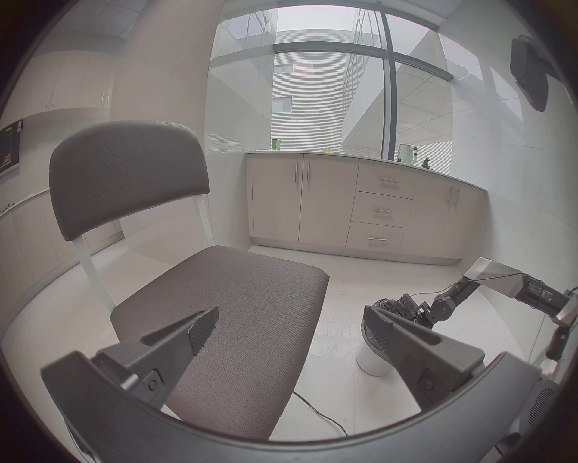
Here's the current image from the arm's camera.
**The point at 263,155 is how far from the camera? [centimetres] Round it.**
103

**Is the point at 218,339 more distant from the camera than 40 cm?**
no

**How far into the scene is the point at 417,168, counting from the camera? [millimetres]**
841

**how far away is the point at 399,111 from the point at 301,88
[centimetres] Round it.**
102

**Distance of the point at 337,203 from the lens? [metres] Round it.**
1.07

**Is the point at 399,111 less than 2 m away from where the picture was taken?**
yes

